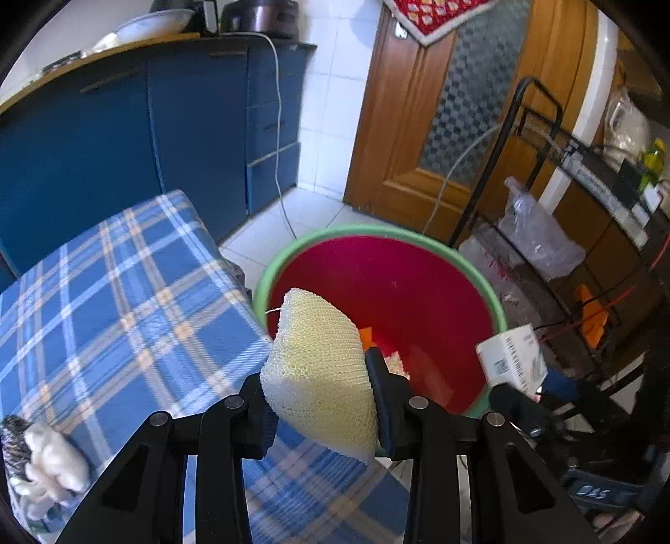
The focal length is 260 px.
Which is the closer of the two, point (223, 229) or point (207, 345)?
point (207, 345)

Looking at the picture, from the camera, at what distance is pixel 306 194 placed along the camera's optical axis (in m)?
1.31

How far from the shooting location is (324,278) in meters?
0.32

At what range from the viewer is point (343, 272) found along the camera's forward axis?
33.0cm

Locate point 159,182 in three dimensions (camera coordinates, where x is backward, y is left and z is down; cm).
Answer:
(-55.5, 46.3, -28.5)

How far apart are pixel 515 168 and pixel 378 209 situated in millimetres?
676

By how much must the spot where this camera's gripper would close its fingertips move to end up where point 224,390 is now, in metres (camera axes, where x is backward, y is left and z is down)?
(-0.011, 0.065, 0.030)

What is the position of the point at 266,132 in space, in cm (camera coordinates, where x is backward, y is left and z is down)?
(-88.0, 25.1, -61.4)

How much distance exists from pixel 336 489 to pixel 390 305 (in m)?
0.30

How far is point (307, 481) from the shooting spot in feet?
0.37

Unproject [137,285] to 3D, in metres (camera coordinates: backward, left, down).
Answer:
(-0.180, 0.167, -0.001)

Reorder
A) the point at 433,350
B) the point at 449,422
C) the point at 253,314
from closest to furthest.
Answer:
the point at 449,422, the point at 253,314, the point at 433,350

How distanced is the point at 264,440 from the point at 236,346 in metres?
0.10

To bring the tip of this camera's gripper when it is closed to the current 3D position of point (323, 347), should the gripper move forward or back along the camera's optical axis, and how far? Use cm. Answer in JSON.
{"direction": "back", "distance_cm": 3.8}

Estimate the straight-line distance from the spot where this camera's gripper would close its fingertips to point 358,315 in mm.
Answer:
295

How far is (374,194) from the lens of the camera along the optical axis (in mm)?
1139

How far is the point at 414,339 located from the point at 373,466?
0.966ft

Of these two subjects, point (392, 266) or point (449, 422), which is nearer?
point (449, 422)

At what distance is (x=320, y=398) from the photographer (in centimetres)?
7.6

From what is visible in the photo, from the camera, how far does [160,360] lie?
0.14m

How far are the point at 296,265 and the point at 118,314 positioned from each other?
0.18 metres

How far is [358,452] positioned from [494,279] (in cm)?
48.1

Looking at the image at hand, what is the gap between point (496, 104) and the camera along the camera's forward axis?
2.114 ft

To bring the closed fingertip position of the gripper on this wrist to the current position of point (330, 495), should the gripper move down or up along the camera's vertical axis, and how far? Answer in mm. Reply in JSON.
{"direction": "down", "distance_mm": 82}

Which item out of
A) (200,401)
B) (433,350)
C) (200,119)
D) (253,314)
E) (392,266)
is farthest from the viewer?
(200,119)

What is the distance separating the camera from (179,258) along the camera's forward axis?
20.5cm

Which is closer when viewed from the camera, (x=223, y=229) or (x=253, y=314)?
(x=253, y=314)
